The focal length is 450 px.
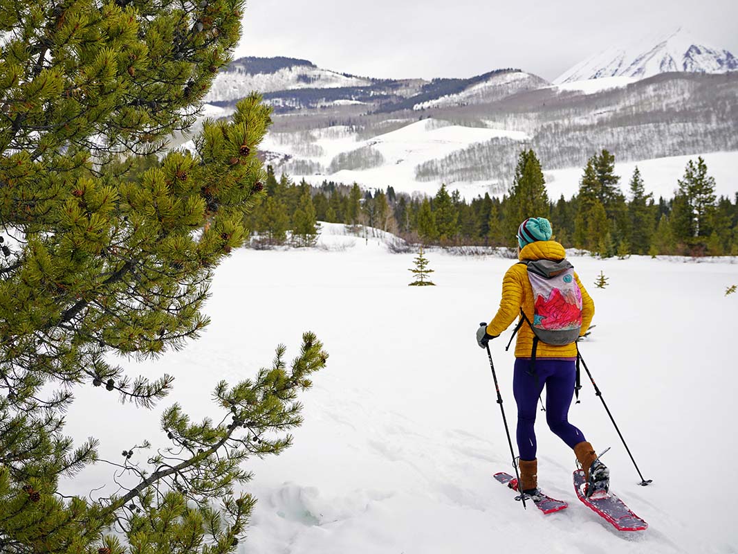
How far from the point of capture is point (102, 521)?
2304 millimetres

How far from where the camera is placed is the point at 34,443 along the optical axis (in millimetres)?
2551

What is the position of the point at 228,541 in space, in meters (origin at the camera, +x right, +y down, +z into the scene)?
(-0.72, 1.36, 2.35)

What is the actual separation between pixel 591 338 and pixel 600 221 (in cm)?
3463

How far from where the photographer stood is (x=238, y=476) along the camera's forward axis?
281cm

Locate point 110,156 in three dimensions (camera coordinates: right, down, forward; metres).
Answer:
(-1.60, -0.75, 2.82)

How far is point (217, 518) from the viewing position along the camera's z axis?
2401mm

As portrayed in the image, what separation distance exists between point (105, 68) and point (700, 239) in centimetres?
4272

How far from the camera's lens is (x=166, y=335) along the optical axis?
2.79 meters

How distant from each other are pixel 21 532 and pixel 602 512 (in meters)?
3.45

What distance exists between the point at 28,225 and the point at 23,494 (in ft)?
4.12

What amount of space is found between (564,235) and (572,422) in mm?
51602

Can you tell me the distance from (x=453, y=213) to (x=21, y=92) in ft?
182

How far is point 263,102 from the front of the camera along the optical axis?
7.38 ft

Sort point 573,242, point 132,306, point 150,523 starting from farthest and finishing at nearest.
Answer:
point 573,242
point 132,306
point 150,523

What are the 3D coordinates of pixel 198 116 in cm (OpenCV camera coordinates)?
(-110, -104, 295)

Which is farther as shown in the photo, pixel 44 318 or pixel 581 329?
pixel 581 329

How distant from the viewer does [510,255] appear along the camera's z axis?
138 ft

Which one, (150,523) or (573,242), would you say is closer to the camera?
(150,523)

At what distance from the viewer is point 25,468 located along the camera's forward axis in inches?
96.5

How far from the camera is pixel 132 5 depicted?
252cm

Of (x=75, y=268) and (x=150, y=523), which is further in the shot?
(x=150, y=523)

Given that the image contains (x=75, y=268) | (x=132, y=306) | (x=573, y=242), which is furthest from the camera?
(x=573, y=242)
